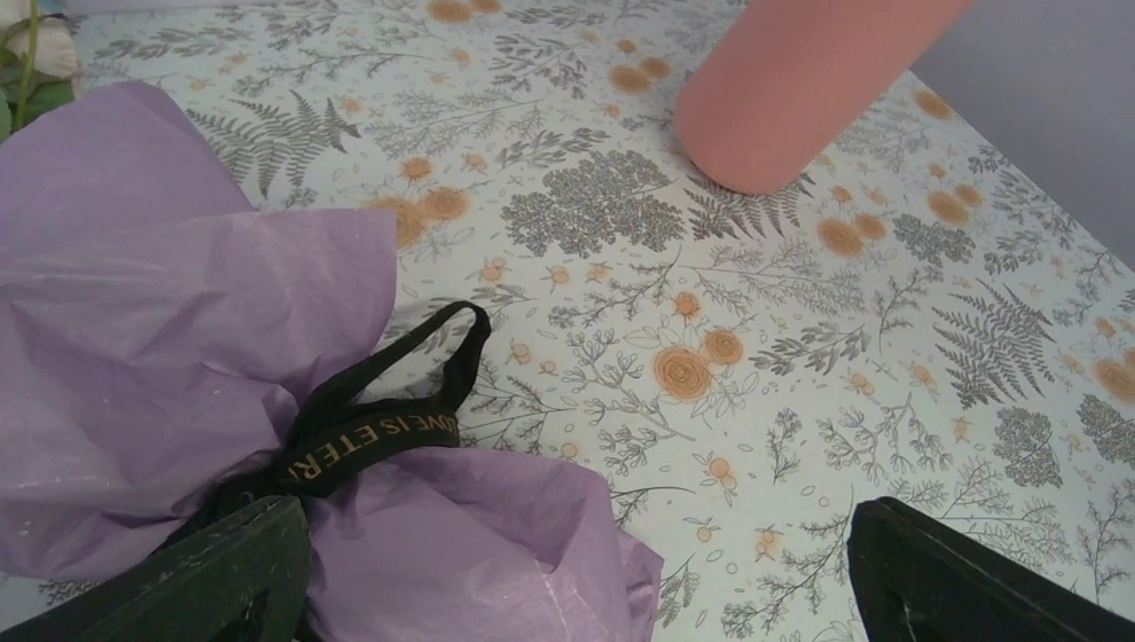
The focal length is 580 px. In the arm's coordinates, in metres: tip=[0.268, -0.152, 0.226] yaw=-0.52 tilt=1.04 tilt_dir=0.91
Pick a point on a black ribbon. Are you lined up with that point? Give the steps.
Black ribbon: at (344, 435)
Spot straight below the gripper: (492, 628)
Offset right in the image ≈ -0.068 m
Offset up in the image ≈ 0.071 m
Image right, in the arm's axes = (cos(yaw), sin(yaw)) = (cos(-0.52), sin(-0.52)) = (0.868, -0.497)
Image up, in the arm's axes = (-sin(yaw), cos(yaw)) = (0.497, 0.868)
Move = offset right * image right + offset up * image up = -0.068 * (0.868, -0.497) + 0.071 * (0.497, 0.868) = (-0.024, 0.095) m
Goal = tip + move = (0.268, -0.152) + (-0.024, 0.095) = (0.244, -0.057) m
Length of the move = sqrt((-0.024)^2 + 0.095^2) = 0.098 m
Lined up (within 0.02 m)? 0.098 >= 0.02, so no
